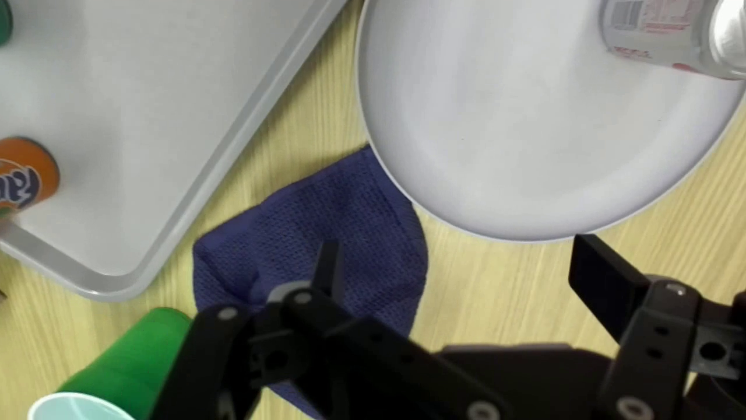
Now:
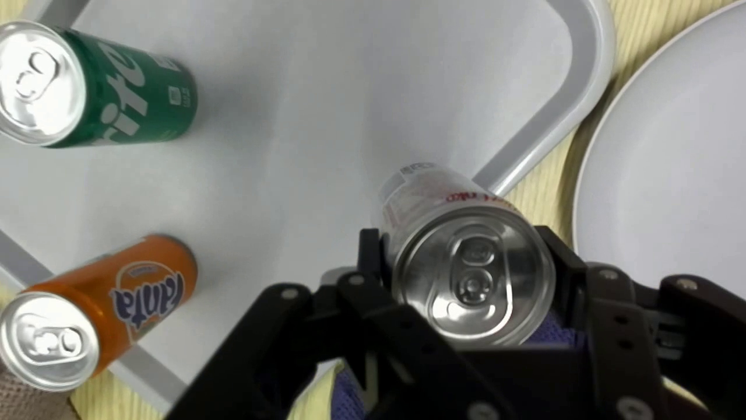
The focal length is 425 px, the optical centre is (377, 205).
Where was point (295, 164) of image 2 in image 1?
[112, 62]
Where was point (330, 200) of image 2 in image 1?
[152, 94]
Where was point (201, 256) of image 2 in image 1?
[57, 154]
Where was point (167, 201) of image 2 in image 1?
[12, 106]
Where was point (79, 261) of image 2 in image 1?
out of view
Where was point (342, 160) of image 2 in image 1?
[152, 55]
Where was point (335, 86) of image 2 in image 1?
out of view
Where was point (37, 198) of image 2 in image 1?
out of view
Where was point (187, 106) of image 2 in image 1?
out of view
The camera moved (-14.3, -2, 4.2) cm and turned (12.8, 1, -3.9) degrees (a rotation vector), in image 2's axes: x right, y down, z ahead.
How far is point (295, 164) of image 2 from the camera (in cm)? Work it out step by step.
Same point in image 1: (112, 62)
Lens distortion: small
With the camera's turn undone = (112, 62) rotated by (-12.8, -1, 3.9) degrees = (123, 144)
Shift in x = 123 - 295 = -172 px
Pixels from centre = 123 - 377 = -254 px
Depth = (focal length * move right - pixels from centre * move ahead) / shift = (425 * (-14.3) - (-254) * 4.2) / (-172) = (-6077.5 - (-1066.8)) / (-172) = -5010.7 / (-172) = 29.1 cm
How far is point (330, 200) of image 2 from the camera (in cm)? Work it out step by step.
Same point in image 1: (152, 94)
Lens distortion: small
With the camera's turn undone = (152, 94) rotated by (-12.8, -1, 3.9) degrees = (155, 176)
Shift in x = 155 - 330 = -175 px
Pixels from centre = 155 - 377 = -222 px
Depth = (focal length * move right - pixels from centre * move ahead) / shift = (425 * (-14.3) - (-222) * 4.2) / (-175) = (-6077.5 - (-932.4)) / (-175) = -5145.1 / (-175) = 29.4 cm
